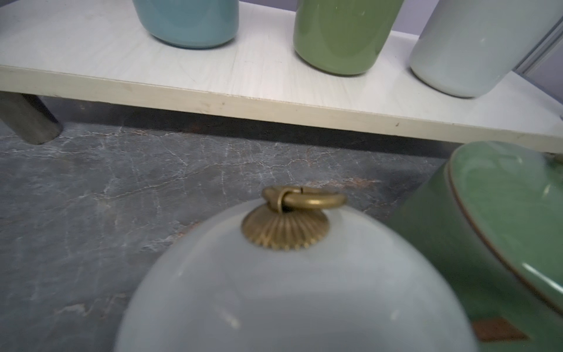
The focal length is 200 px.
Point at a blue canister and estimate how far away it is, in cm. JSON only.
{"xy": [190, 23], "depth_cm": 13.5}
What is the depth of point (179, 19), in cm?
13.2
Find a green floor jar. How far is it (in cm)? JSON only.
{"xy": [341, 32], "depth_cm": 13.5}
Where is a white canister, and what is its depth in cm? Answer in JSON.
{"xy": [478, 37], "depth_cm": 14.1}
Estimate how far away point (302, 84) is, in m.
0.141
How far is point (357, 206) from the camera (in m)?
0.163
